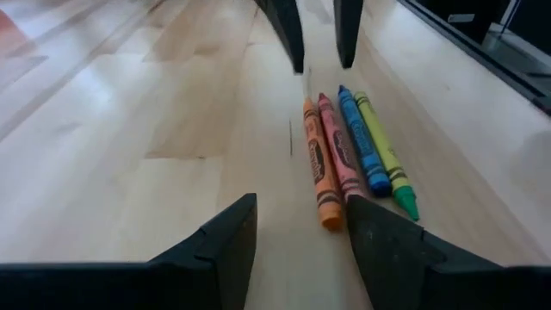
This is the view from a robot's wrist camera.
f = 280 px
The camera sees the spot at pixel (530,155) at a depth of 140 millimetres.
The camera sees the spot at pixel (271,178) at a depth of 131 millimetres.
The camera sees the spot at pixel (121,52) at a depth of 251 millimetres.
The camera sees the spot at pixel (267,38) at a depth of 268 millimetres.
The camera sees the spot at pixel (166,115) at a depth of 172 millimetres.
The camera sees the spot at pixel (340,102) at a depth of 171 millimetres.
